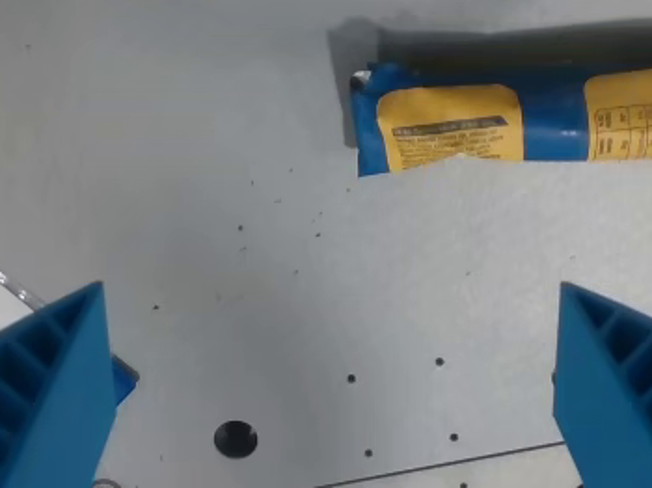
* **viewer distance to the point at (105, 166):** 42 cm.
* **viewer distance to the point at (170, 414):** 46 cm.
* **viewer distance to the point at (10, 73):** 41 cm.
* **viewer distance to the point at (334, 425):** 46 cm.
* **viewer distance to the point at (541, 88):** 38 cm.
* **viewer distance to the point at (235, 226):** 43 cm.
